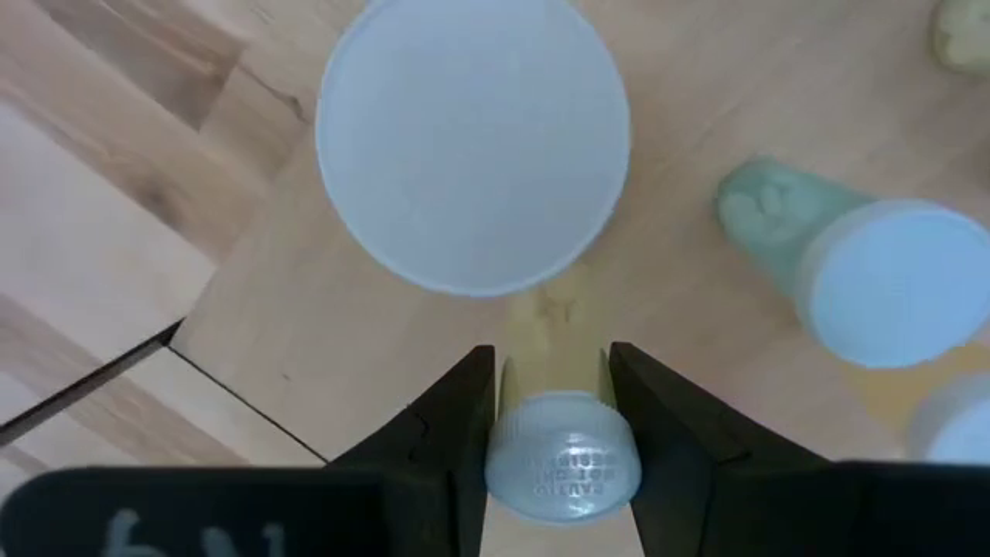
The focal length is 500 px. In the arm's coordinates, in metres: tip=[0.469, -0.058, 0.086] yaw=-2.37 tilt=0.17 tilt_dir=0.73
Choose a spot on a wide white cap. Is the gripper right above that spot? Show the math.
Wide white cap: pixel (891, 287)
Where the gripper would land: (548, 367)
Gap right in the image ≈ 0.052 m
Gap up in the image ≈ 0.029 m
Image right, in the arm's axes = (cos(yaw), sin(yaw)) = (cos(-2.37), sin(-2.37)) = (-0.717, -0.697)
Image up, in the arm's axes = (-sin(yaw), cos(yaw)) = (0.697, -0.717)
Move = gap right × image right + gap up × image up = 0.052 × (-0.717, -0.697) + 0.029 × (0.697, -0.717) = (-0.017, -0.057) m
Goal = tip + move = (0.469, -0.058) + (-0.017, -0.057) = (0.452, -0.115) m
Distance to move = √((-0.017)² + (-0.057)²) = 0.059 m
Lined up (within 0.02 m)? 0.059 ≥ 0.02, so no
